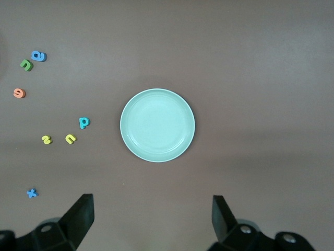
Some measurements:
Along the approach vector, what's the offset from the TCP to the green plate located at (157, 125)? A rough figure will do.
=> 40 cm.
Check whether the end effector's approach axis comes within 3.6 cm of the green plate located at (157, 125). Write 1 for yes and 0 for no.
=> 1
